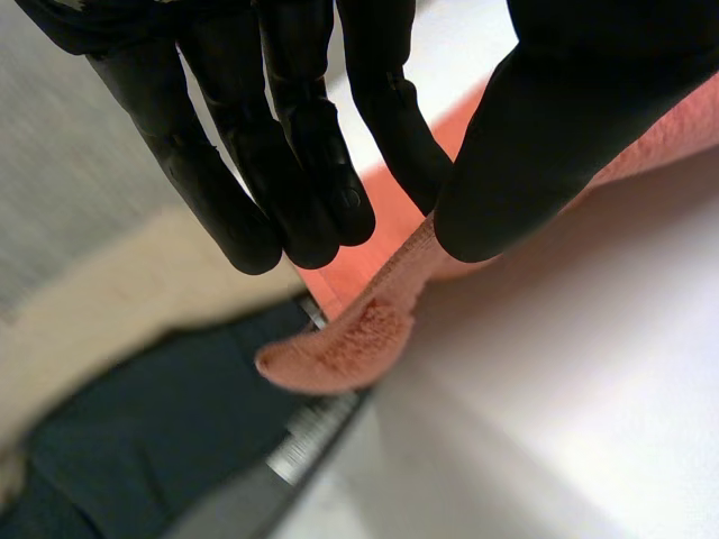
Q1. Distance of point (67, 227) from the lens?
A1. 0.663 m

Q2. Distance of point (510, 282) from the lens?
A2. 0.313 m

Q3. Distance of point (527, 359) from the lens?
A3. 0.277 m

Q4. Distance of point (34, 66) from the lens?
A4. 0.566 m

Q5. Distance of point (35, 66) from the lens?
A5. 0.567 m

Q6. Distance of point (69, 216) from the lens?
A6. 0.657 m

